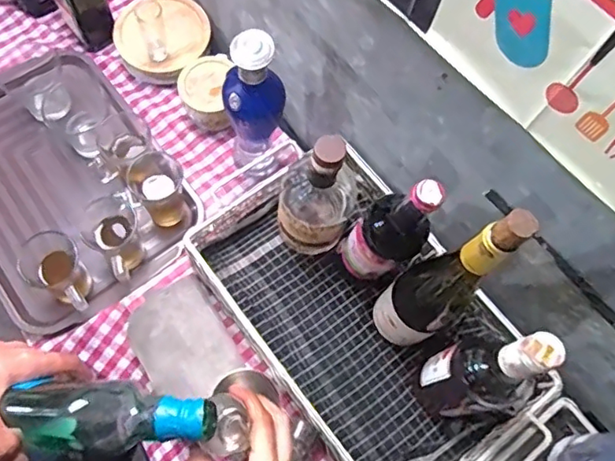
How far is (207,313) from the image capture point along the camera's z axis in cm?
70.0

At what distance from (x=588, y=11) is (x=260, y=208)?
1.523 ft

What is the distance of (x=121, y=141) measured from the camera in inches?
30.58

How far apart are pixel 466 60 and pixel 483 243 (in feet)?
0.530

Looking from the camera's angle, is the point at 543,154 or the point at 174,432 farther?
the point at 543,154

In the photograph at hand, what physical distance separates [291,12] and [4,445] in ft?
1.772

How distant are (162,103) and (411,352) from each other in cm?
53.7

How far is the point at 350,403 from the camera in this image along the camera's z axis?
698 millimetres

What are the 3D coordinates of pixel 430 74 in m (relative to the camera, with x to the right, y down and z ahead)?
(0.119, -0.152, 0.535)

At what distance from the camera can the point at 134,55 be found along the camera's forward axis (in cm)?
83.2

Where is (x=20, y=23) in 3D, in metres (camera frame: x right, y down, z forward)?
(-0.491, -0.354, 0.886)

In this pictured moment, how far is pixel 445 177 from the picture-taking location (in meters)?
0.617

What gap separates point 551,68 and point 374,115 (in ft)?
0.870

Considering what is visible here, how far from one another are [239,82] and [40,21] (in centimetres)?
45.7

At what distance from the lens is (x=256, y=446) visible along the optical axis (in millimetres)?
446

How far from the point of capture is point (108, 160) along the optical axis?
0.784m

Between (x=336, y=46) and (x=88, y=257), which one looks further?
(x=88, y=257)

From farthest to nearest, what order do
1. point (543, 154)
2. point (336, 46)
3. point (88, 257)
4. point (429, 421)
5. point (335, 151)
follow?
point (88, 257) → point (429, 421) → point (336, 46) → point (335, 151) → point (543, 154)

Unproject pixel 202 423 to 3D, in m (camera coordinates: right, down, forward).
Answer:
(-0.083, 0.153, 0.442)

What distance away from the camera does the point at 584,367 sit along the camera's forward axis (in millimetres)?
644

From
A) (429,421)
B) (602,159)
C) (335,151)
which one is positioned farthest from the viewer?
(429,421)

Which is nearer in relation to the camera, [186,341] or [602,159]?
[602,159]

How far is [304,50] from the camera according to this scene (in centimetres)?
69.5
